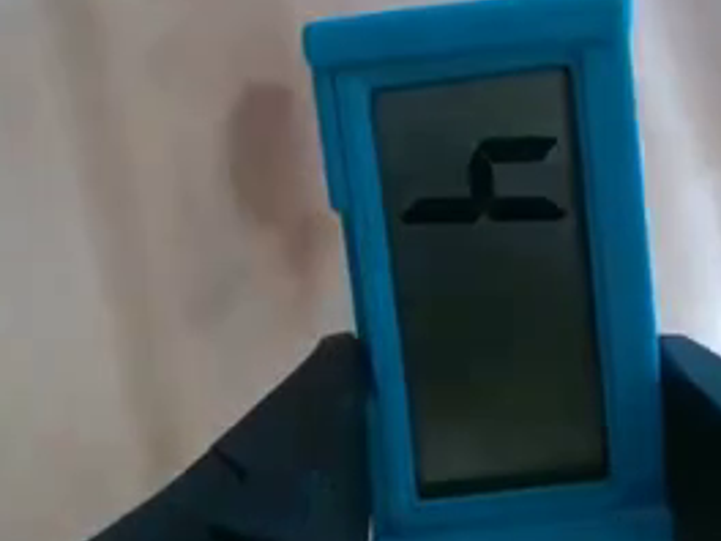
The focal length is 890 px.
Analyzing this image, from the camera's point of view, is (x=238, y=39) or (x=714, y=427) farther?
(x=238, y=39)

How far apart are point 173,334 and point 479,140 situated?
0.067m

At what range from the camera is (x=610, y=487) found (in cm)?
9.6

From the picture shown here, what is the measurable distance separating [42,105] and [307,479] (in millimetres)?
91

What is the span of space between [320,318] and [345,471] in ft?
0.246

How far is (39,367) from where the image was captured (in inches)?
5.17

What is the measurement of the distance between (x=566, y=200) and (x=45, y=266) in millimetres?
80

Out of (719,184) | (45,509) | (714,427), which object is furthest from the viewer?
(719,184)

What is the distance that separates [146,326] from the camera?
139 mm

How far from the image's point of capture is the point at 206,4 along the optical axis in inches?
6.10

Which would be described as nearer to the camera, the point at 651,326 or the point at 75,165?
the point at 651,326

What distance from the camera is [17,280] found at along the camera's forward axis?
13.2 centimetres

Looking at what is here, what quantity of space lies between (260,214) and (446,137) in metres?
0.064

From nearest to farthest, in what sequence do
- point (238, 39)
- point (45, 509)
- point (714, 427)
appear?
1. point (714, 427)
2. point (45, 509)
3. point (238, 39)

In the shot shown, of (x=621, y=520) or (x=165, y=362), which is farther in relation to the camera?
(x=165, y=362)

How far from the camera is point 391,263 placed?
9.7 cm

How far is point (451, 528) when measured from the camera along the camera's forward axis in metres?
0.100

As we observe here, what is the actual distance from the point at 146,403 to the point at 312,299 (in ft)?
0.106

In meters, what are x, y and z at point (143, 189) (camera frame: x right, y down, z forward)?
(-0.034, -0.013, 0.143)

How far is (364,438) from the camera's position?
0.089 meters

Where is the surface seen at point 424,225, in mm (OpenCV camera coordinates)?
(7, -5, 96)

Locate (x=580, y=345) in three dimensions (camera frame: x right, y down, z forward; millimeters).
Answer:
(24, 8, 95)

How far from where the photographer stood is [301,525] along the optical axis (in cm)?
6.5
